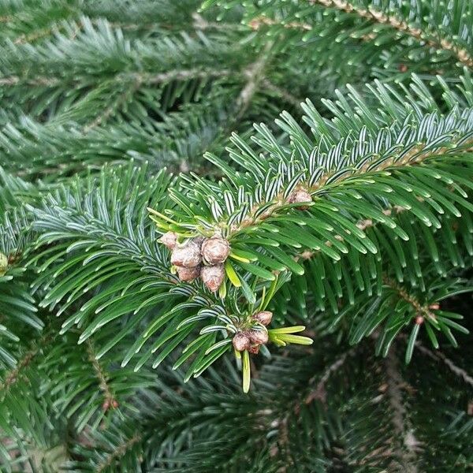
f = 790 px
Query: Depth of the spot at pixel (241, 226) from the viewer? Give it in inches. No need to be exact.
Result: about 9 inches
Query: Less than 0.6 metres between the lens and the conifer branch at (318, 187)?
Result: yes
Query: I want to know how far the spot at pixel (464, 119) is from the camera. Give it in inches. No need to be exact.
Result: about 10 inches
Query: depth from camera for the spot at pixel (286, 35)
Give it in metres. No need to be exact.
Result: about 0.34 metres
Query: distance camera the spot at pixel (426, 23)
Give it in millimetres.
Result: about 306 millimetres
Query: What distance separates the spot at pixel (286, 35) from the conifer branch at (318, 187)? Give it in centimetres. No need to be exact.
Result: about 12 centimetres
